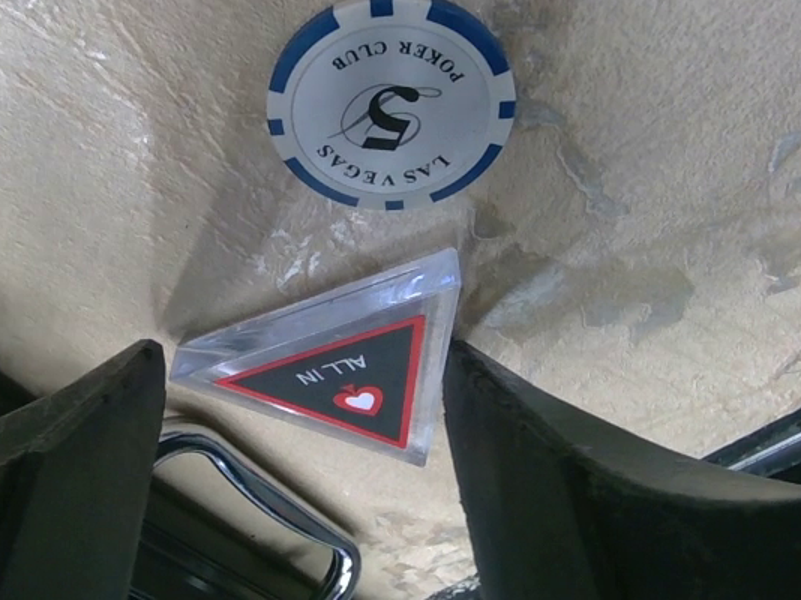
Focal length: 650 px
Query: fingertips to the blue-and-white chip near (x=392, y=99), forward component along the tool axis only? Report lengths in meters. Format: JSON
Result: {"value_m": 0.006}
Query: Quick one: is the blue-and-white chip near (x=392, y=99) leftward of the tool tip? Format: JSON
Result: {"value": false}
